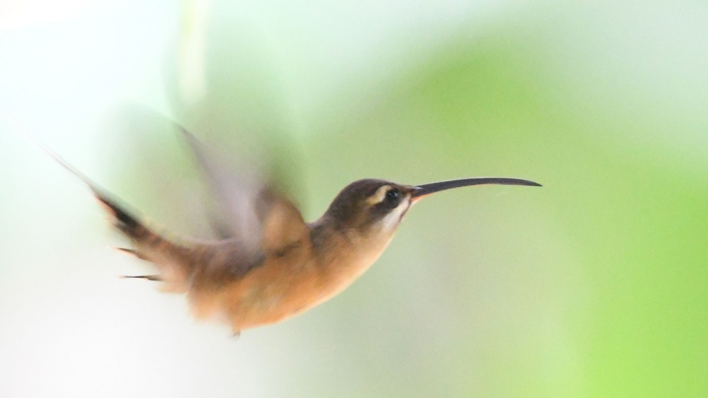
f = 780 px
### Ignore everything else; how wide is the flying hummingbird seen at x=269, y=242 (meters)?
0.04 m.

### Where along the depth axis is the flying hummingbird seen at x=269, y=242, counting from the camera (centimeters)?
22 cm.

